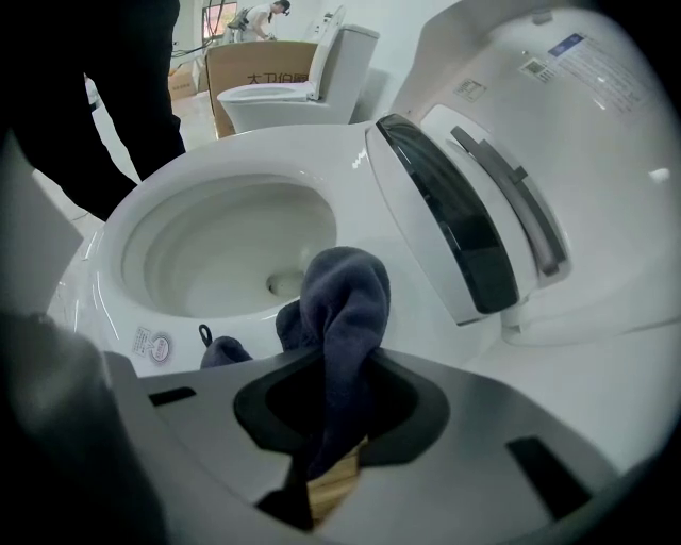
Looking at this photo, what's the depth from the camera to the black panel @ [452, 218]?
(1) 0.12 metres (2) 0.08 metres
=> (1)
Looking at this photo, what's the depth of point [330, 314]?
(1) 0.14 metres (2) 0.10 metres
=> (2)
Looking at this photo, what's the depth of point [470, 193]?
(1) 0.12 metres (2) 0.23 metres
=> (1)
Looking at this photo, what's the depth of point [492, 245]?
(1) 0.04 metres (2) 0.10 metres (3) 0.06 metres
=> (2)
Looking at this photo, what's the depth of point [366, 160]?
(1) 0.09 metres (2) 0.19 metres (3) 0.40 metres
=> (2)
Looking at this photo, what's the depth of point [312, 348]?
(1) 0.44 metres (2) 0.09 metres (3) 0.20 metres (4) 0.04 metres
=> (2)
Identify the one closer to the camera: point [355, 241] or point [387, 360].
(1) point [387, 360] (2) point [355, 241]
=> (1)
